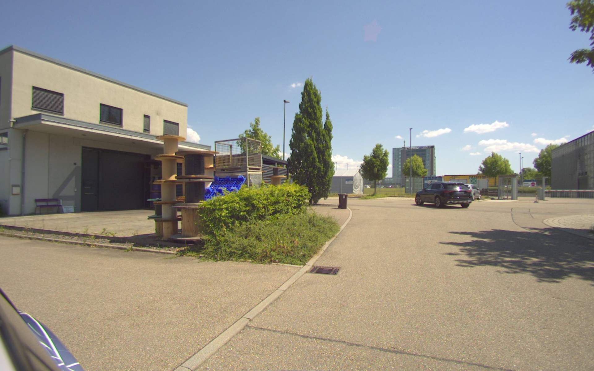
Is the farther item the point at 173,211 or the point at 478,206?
the point at 478,206

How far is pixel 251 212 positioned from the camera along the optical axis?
7.66 metres

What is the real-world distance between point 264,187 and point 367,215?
764 cm

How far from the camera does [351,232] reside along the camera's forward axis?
9419 mm

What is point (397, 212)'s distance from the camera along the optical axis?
1555 cm

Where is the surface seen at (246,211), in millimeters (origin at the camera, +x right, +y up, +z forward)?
(-1085, -618, 7255)

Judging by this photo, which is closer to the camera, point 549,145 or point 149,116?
point 149,116

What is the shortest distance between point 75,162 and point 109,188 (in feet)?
9.77

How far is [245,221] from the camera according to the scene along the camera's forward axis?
740cm

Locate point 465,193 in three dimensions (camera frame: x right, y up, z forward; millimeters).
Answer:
(10209, -496, 18227)

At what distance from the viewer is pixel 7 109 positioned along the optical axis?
16980 millimetres

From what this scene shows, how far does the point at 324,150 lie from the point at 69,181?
1671cm

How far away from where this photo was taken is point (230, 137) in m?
9.33

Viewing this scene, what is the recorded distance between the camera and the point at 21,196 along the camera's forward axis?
678 inches

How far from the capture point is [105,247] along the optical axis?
8124 millimetres

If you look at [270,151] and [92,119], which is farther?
[270,151]

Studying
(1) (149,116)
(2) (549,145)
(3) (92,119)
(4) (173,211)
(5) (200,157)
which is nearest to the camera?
(5) (200,157)

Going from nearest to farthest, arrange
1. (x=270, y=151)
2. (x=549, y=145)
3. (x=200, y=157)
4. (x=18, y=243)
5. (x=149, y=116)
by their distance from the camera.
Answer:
(x=200, y=157) < (x=18, y=243) < (x=149, y=116) < (x=270, y=151) < (x=549, y=145)

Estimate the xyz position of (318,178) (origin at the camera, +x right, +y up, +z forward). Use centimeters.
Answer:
(190, 44, 2219)

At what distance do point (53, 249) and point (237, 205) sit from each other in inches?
204

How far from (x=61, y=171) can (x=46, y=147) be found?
1537 millimetres

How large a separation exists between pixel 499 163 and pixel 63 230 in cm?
8410

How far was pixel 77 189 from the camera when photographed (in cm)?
1978
